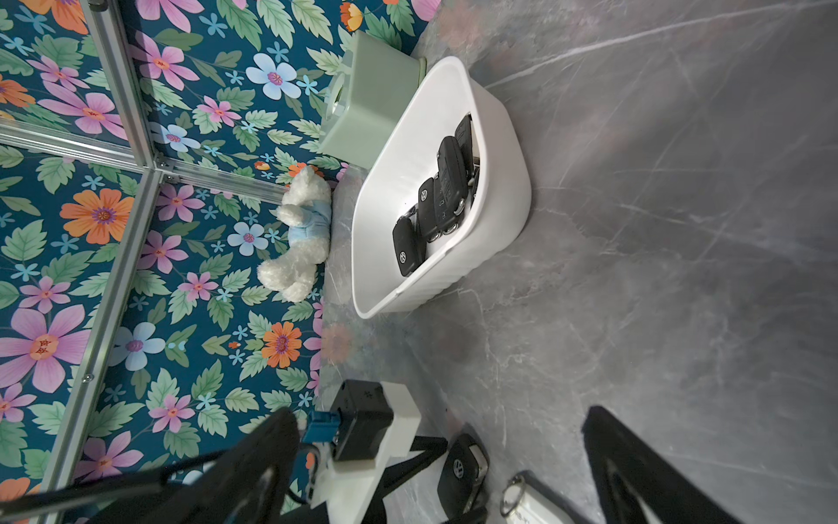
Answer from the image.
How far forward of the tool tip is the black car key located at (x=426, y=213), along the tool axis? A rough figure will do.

25 cm

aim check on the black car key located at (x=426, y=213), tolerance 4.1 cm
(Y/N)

Y

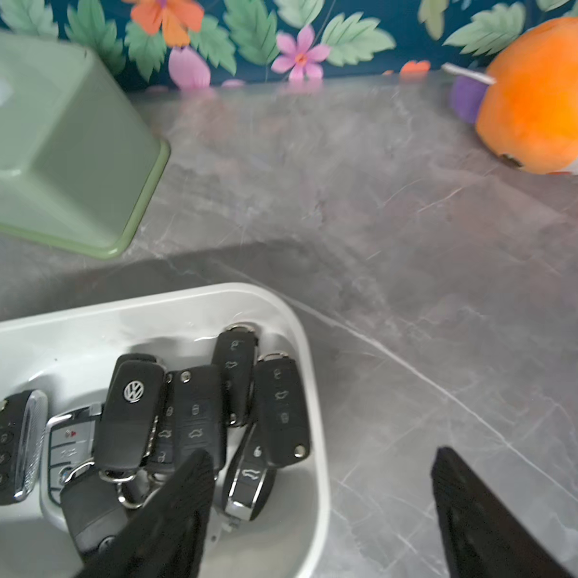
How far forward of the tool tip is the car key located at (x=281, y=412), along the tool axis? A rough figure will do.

9 cm

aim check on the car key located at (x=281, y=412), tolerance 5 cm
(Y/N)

N

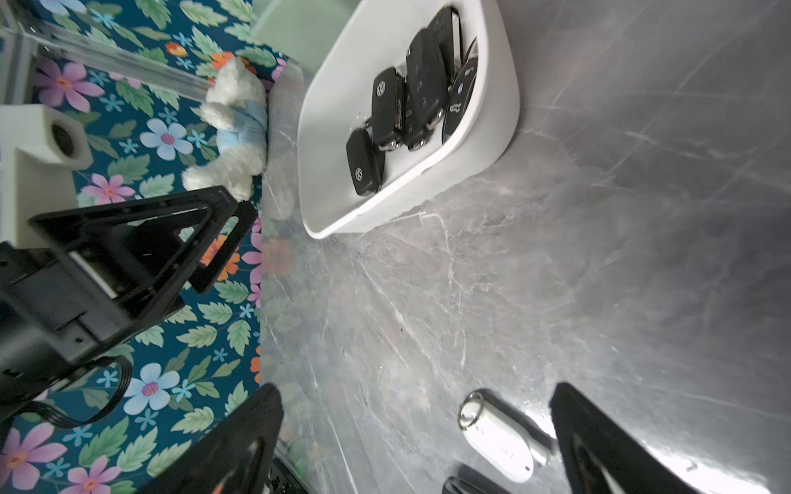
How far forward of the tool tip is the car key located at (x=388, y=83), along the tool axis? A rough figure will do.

23 cm

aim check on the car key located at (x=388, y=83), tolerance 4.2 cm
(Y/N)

N

